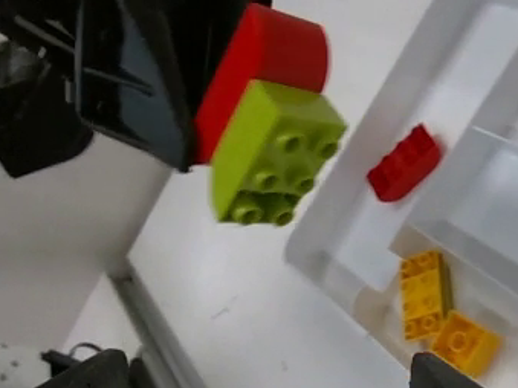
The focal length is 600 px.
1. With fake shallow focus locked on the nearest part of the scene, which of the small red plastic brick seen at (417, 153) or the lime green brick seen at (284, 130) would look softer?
The small red plastic brick
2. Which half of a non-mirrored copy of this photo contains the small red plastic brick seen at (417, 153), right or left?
Right
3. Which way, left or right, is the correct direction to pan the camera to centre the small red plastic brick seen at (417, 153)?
Right
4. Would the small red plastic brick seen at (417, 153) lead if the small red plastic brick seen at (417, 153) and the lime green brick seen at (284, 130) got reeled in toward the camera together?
No
